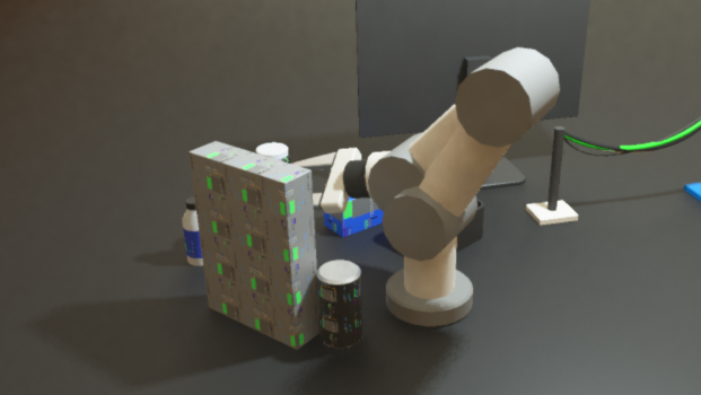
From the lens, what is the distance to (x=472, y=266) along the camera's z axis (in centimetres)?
134.5

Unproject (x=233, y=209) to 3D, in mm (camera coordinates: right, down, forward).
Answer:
(-174, 18, 1118)

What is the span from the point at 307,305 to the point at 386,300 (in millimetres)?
160

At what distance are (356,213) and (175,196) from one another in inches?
17.24

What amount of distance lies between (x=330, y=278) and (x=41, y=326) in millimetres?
490

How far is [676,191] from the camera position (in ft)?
5.25

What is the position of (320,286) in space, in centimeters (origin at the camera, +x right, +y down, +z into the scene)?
(-4.5, 13.1, 110.8)

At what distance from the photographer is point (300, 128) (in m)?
2.02

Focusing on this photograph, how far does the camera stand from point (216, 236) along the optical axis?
3.841 ft

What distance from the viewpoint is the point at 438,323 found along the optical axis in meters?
1.18

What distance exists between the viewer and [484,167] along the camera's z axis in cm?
105.9

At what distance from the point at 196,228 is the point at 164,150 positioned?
0.61m

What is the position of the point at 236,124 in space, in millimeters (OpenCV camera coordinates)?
(-310, -199, 2056)

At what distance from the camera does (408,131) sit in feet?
5.35

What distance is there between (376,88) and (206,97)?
0.86 meters

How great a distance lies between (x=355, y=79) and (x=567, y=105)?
891 mm

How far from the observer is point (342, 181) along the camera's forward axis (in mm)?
1244

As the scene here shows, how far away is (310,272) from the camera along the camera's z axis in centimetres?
112.2
